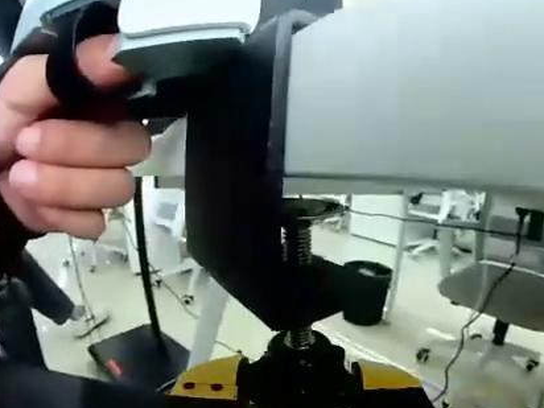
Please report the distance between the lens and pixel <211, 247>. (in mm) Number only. 67
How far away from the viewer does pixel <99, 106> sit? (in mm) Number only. 85
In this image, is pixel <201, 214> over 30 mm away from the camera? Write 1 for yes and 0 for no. 1
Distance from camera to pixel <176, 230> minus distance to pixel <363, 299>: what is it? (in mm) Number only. 204
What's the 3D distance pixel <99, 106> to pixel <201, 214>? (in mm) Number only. 63
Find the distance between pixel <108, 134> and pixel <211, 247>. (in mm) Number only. 63
